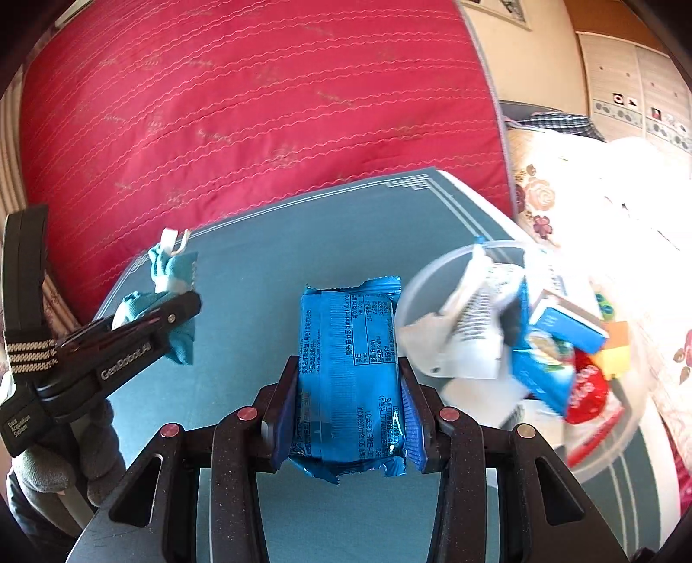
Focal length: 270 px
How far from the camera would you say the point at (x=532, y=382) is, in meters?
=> ~0.126 meters
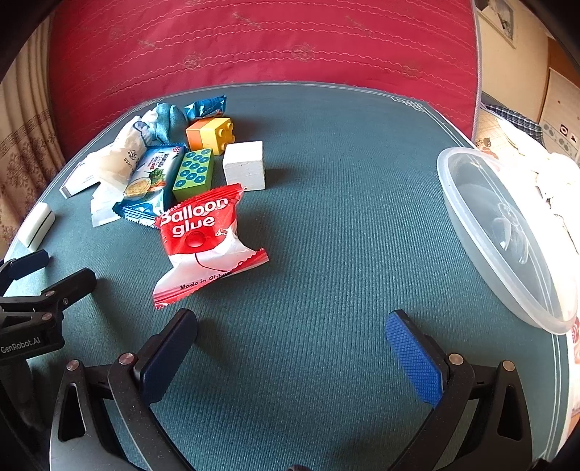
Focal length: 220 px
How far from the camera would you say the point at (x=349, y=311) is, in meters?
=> ~0.115 meters
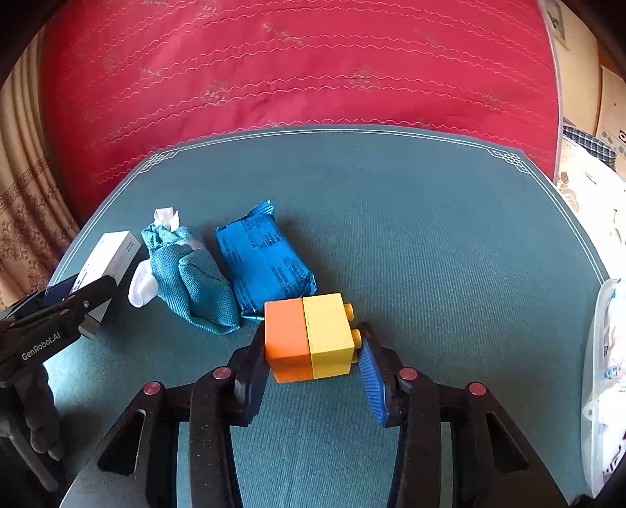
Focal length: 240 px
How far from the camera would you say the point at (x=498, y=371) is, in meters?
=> ~0.108 meters
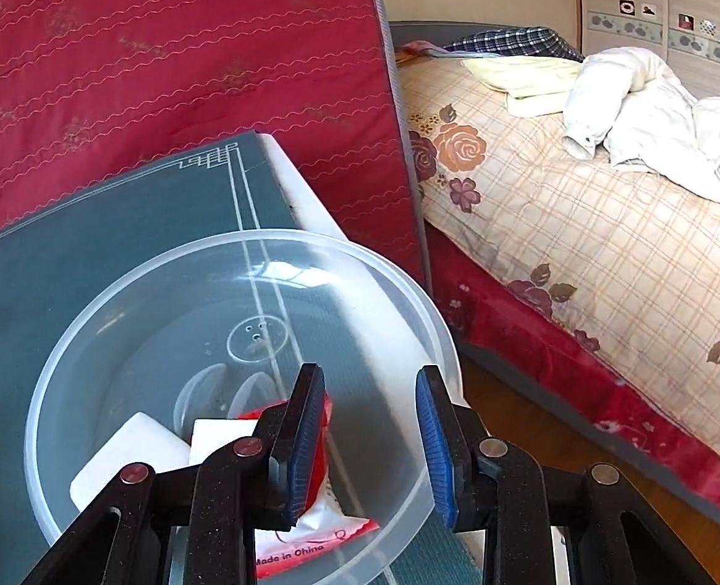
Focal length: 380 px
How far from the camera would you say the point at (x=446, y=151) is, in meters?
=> ~0.819 meters
